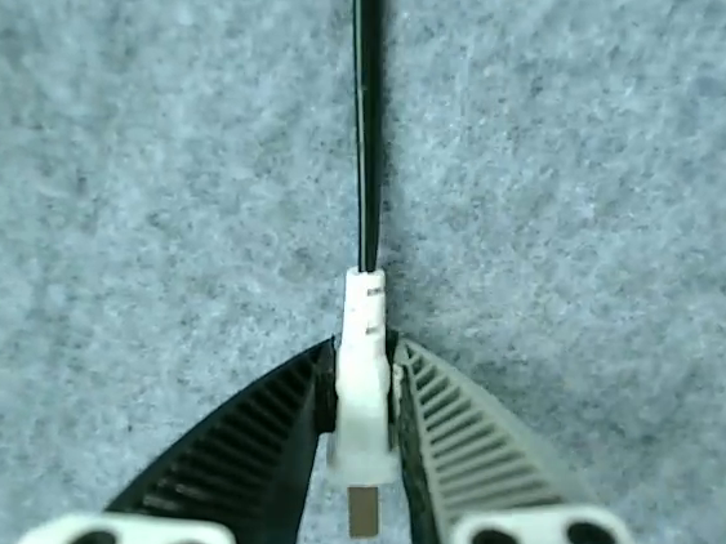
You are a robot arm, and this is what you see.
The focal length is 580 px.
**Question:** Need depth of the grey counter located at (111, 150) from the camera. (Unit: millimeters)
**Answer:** Around 109 millimeters.

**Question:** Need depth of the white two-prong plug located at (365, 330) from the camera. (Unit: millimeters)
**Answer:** Around 115 millimeters.

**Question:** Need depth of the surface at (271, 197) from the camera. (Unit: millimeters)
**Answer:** Around 111 millimeters.

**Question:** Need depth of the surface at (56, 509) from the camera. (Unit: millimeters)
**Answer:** Around 149 millimeters.

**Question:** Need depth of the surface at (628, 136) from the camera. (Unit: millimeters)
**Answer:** Around 103 millimeters.

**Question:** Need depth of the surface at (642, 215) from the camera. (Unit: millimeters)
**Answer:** Around 109 millimeters.

